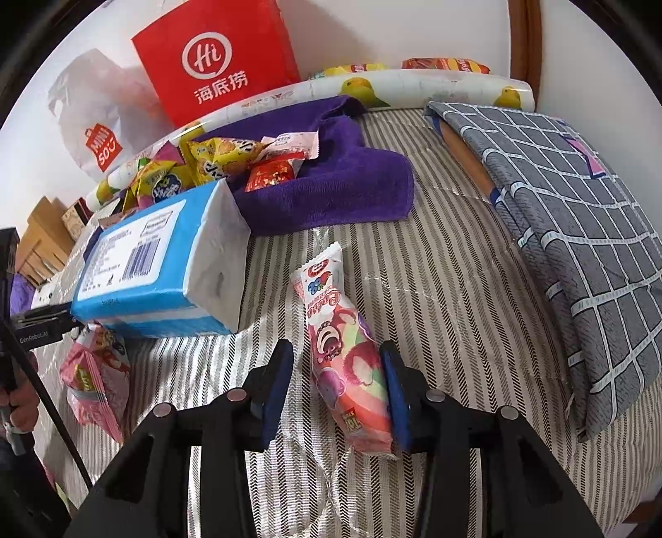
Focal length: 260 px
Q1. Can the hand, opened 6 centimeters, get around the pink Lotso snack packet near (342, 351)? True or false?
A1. True.

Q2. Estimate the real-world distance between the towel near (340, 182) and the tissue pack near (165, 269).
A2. Roughly 12.0 centimeters.

